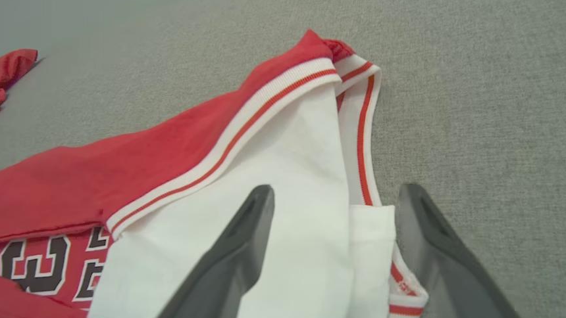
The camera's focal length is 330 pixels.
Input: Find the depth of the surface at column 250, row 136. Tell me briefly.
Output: The surface at column 250, row 136 sits about 17.0cm away.
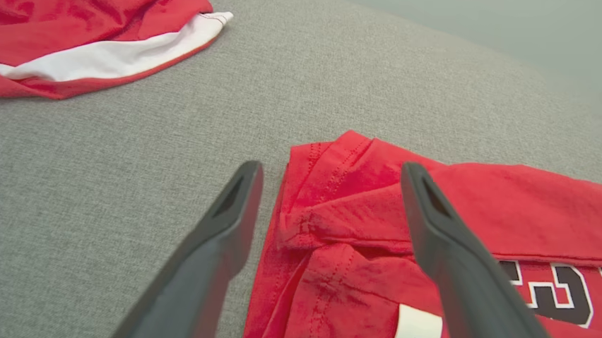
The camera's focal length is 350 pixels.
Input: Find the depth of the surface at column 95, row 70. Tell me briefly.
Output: The surface at column 95, row 70 sits about 22.5cm away.
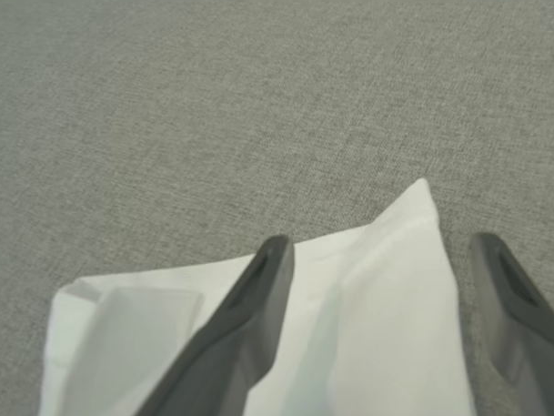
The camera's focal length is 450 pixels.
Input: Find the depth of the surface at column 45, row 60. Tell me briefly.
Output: The surface at column 45, row 60 sits about 27.1cm away.
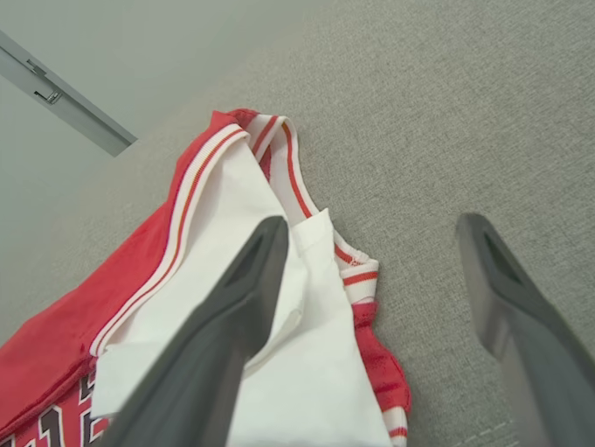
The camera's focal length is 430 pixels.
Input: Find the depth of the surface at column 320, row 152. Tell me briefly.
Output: The surface at column 320, row 152 sits about 26.2cm away.
